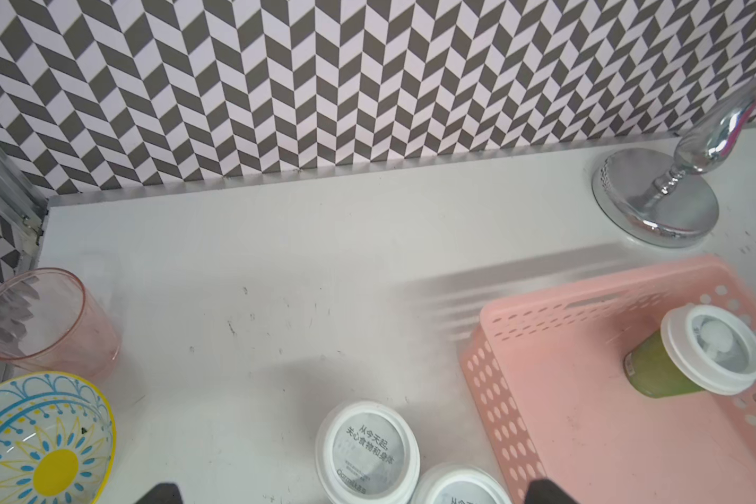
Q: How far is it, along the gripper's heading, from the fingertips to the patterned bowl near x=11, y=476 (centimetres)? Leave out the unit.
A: 11.7
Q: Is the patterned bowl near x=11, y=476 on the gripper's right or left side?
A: left
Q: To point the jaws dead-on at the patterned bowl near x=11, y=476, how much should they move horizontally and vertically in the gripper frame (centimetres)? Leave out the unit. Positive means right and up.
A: (-24.1, -15.7)
